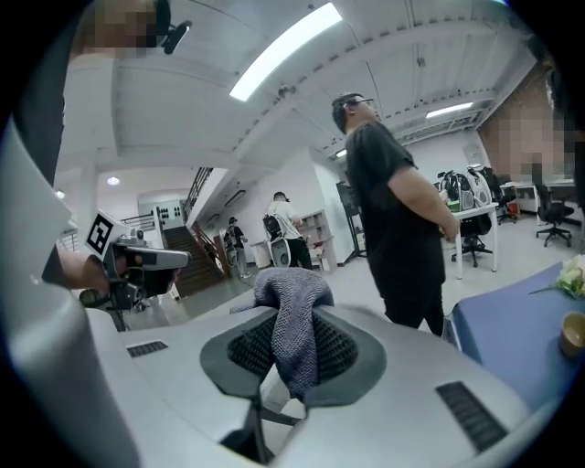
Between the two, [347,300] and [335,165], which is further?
[335,165]

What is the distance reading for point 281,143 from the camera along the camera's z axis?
2.65m

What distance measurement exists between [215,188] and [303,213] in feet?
7.54

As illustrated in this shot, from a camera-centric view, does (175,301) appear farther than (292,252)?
Yes

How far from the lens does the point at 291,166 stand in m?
3.21

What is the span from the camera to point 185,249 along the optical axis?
4394mm

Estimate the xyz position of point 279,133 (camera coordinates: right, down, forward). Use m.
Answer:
(-0.326, -1.954, 2.304)

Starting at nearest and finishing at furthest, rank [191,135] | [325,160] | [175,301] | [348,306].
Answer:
[348,306], [191,135], [175,301], [325,160]

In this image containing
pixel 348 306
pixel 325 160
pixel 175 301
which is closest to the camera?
pixel 348 306

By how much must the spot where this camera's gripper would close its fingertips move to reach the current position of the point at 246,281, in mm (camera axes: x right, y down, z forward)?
(-1171, 1031, 2971)

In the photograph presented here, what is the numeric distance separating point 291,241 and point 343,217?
6.916 ft

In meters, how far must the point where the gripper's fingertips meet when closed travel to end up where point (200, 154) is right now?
2.86

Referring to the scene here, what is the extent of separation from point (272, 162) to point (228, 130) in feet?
5.18

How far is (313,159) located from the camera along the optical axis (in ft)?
9.68

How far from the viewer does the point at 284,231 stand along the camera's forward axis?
2.00 meters

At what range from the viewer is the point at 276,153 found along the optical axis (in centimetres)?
295.1

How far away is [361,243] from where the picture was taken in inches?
139.01

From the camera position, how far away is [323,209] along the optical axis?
2900mm

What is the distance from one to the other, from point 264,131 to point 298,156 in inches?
51.06

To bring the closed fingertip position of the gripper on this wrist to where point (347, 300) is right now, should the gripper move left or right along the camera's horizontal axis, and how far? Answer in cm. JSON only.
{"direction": "right", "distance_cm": 69.9}

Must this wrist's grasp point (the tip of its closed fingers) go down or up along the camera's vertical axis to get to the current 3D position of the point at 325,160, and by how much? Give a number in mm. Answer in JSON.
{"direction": "up", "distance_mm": 2162}

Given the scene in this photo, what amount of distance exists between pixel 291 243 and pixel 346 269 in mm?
1482

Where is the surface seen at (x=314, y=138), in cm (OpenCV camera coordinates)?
(42.8, -221.7, 277.2)

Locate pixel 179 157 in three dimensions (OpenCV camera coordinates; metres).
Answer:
(-1.867, -1.246, 1.652)

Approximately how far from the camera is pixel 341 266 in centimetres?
300.8

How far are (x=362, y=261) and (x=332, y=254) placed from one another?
69.9 cm

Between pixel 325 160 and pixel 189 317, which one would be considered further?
pixel 325 160
